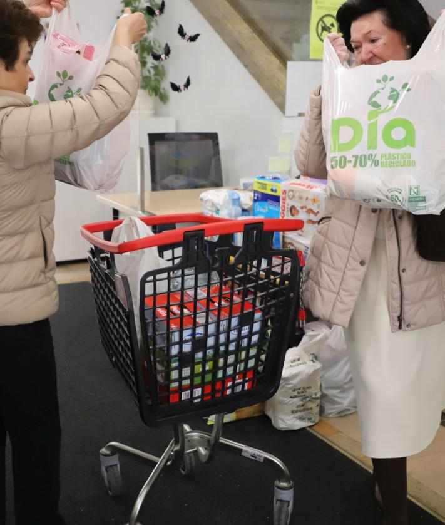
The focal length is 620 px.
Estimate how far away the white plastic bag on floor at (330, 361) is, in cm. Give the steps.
Endpoints: (321, 321), (340, 417)
Actual size ≈ 39.7 cm
Apparent size = √((340 − 321)² + (417 − 321)²) = 98 px
Distance = focal length × actual size / apparent size = 620 × 39.7 / 98 = 251.2 cm
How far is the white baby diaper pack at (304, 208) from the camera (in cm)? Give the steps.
Endpoints: (306, 177), (306, 239)
Actual size ≈ 24.0 cm
Apparent size = 239 − 177 = 62 px
Distance = focal length × actual size / apparent size = 620 × 24.0 / 62 = 240.0 cm
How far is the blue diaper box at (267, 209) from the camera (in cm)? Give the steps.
Endpoints: (277, 176), (275, 248)
Actual size ≈ 30.9 cm
Apparent size = √((277 − 275)² + (248 − 176)²) = 72 px
Distance = focal length × actual size / apparent size = 620 × 30.9 / 72 = 266.1 cm
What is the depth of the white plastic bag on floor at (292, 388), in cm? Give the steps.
Endpoints: (295, 347), (289, 431)
Actual size ≈ 32.4 cm
Apparent size = √((295 − 289)² + (431 − 347)²) = 84 px
Distance = focal length × actual size / apparent size = 620 × 32.4 / 84 = 239.1 cm
